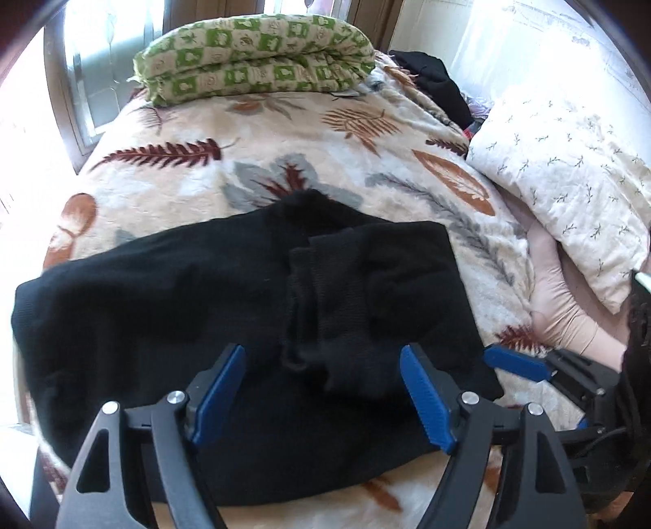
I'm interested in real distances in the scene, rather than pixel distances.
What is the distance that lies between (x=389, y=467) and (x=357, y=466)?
21 mm

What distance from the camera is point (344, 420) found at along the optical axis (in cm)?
13.4

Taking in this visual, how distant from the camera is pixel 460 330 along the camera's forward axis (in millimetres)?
179

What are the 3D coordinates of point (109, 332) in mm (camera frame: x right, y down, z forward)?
(-132, 33, 112)

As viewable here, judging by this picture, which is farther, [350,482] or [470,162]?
[470,162]

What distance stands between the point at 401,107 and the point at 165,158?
0.450m

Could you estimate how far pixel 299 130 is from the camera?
0.304 meters

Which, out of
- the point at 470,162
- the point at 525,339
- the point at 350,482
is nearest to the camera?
the point at 350,482

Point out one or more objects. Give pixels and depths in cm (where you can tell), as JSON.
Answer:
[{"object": "cream blanket", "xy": [261, 163], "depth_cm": 25.5}, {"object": "white pillow", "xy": [570, 171]}]

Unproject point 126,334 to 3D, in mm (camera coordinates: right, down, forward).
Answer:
(-121, 34, 118)

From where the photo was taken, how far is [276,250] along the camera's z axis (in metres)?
0.182

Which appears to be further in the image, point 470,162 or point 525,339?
point 470,162

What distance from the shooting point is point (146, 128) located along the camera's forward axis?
0.264 metres

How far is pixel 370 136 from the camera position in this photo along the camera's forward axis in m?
0.337

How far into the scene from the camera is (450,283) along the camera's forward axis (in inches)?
7.44

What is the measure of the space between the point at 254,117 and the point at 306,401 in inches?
14.42

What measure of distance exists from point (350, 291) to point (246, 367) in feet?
0.263

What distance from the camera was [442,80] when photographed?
0.394 metres
